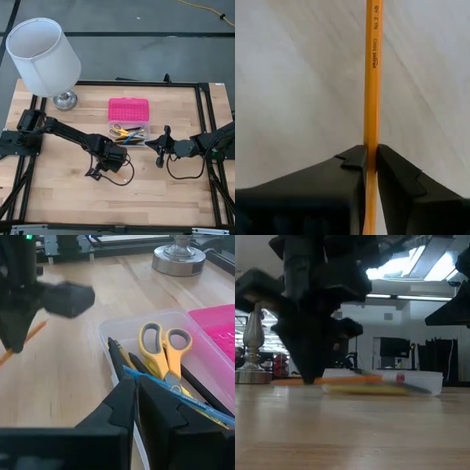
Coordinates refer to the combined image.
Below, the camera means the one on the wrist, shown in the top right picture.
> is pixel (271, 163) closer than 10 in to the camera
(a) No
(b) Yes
b
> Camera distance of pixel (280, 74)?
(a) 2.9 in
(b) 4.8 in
b
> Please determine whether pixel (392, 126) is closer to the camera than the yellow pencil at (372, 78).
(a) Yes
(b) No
b
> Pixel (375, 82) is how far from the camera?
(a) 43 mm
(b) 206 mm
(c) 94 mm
c
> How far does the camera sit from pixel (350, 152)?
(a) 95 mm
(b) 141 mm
a
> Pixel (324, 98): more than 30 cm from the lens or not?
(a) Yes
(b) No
b
